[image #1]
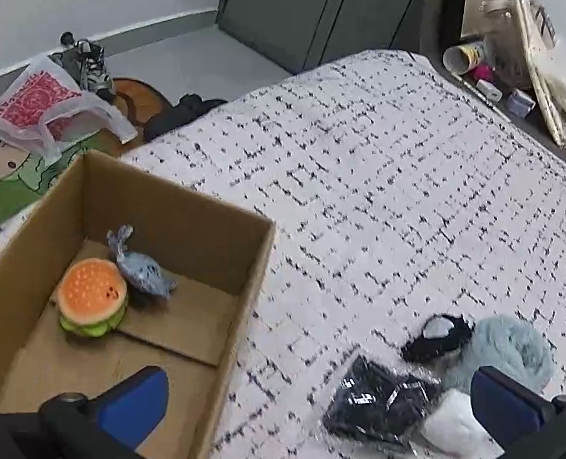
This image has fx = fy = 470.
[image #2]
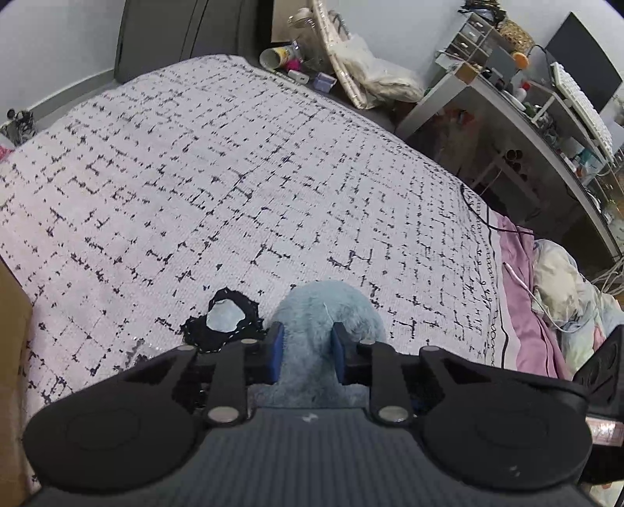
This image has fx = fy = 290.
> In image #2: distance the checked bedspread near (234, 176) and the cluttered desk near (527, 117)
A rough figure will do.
approx. 62 cm
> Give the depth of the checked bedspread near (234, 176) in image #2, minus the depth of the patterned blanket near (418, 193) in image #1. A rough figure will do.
-21 cm
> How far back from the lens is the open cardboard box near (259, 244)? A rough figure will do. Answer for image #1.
approx. 32 cm
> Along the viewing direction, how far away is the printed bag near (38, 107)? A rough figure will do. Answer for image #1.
approx. 99 cm
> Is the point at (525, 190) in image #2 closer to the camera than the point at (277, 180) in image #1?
nope
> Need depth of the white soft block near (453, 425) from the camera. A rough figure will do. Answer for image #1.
approx. 30 cm
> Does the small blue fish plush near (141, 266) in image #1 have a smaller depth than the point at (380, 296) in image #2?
nope
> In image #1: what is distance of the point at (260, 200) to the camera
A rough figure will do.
approx. 46 cm
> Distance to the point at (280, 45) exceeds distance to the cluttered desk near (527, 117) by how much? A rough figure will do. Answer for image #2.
approx. 20 cm
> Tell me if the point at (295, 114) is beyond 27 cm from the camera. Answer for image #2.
yep
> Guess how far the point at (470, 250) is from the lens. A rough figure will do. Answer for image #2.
approx. 40 cm
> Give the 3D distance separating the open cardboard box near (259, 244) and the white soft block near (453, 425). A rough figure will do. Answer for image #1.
approx. 19 cm
